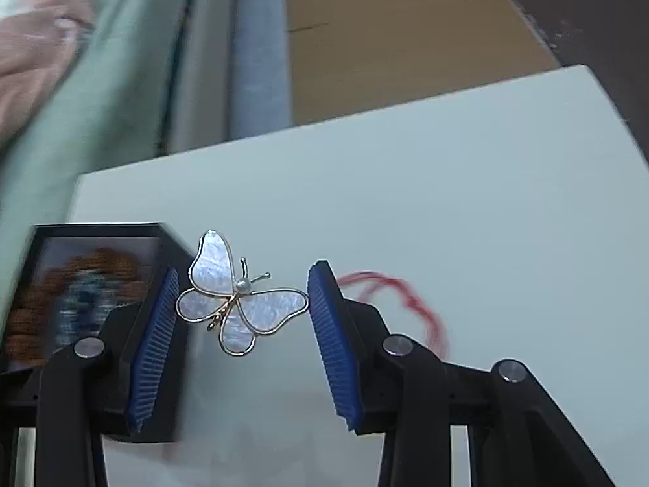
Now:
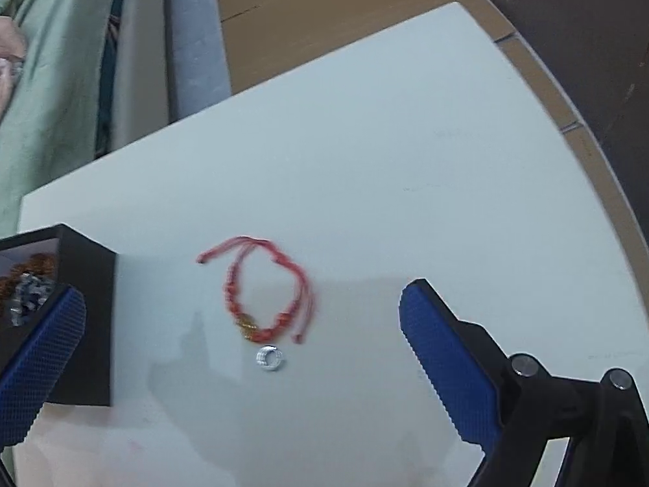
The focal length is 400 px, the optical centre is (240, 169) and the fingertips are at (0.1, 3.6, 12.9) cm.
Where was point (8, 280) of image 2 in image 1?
[63, 274]
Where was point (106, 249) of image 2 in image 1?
[189, 256]
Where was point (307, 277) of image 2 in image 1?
[441, 327]
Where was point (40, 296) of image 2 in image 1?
[102, 298]
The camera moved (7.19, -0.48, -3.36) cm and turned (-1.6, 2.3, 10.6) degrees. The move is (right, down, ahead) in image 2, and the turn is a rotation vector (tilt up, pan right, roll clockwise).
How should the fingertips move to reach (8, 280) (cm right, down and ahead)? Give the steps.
In image 1: (63, 274)
Lens distortion: too large to triangulate
Depth by eye ≈ 26.6 cm
Right of the camera ≈ -18.2 cm
Down from the camera ≈ 8.7 cm
From the fingertips = (right, down, depth) - fingertips = (-18.2, 8.7, 26.6) - (0.1, 3.6, 12.9) = (-18.3, 5.1, 13.7) cm
If I closed now, would that point be between the fingertips? no
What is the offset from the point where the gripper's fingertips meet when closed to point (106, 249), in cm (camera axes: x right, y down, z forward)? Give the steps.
In image 1: (189, 256)
Lens distortion: too large to triangulate
Depth by eye ≈ 27.7 cm
Right of the camera ≈ -9.8 cm
Down from the camera ≈ 5.9 cm
From the fingertips = (right, down, depth) - fingertips = (-9.8, 5.9, 27.7) - (0.1, 3.6, 12.9) = (-9.9, 2.3, 14.8) cm
If I closed now, would that point be between the fingertips? no
